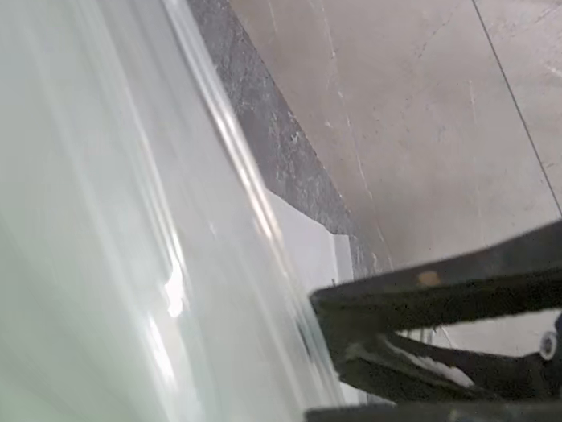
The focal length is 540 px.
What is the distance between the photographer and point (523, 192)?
2.016 ft

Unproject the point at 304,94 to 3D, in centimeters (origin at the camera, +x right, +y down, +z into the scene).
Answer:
(2.2, -11.9, 62.2)

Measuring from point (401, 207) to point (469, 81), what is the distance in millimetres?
153

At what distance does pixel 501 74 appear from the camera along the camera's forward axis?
561mm

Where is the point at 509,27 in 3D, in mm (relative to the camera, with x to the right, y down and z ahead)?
(208, -156, 541)

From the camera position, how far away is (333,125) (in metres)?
0.63

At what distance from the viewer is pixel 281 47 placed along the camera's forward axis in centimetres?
60.3

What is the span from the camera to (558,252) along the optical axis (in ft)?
0.31

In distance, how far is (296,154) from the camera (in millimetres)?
540

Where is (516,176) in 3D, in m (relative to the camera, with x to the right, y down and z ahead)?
(0.246, -0.031, 0.609)

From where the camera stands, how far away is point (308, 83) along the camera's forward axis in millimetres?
614

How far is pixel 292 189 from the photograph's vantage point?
1.660 feet

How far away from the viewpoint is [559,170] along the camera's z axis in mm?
592

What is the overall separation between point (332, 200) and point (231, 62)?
0.17m
